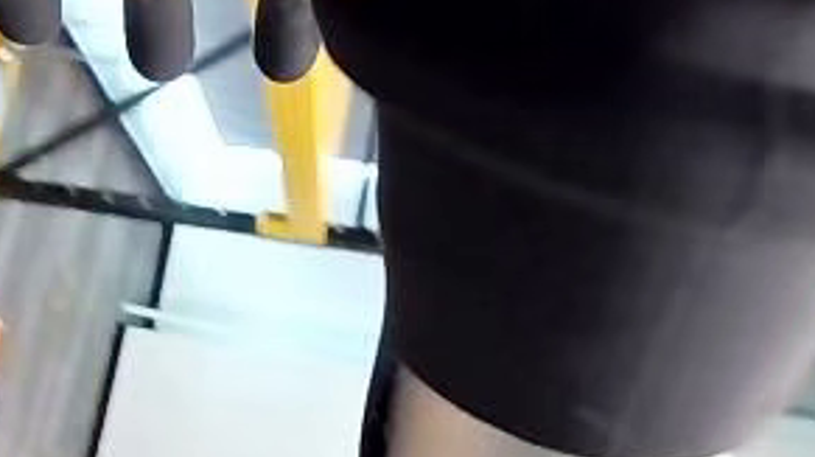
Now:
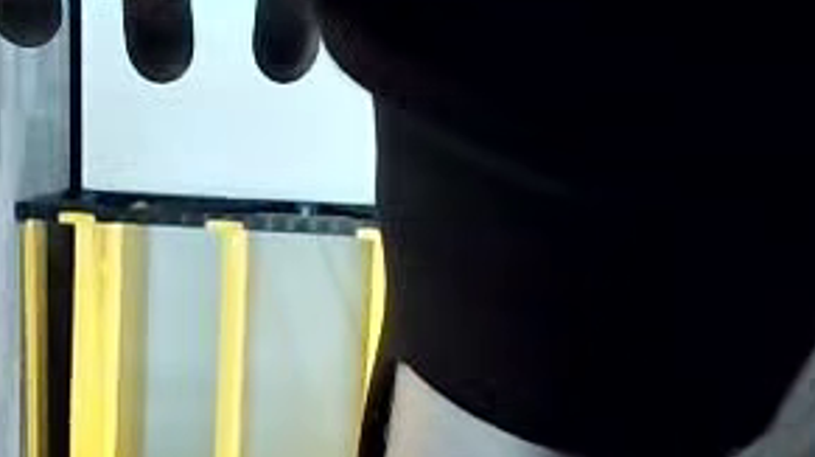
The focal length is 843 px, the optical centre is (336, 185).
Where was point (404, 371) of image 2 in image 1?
on the gripper
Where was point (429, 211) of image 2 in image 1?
on the gripper
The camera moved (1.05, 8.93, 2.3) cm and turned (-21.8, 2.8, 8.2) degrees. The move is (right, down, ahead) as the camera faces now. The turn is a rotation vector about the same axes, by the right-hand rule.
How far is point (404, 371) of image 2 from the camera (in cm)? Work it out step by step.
Same point in image 1: it moves with the camera, so can't triangulate
Estimated depth: about 7.9 cm
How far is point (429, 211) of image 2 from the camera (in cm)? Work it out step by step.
Same point in image 1: it moves with the camera, so can't triangulate
Estimated depth: about 7.0 cm
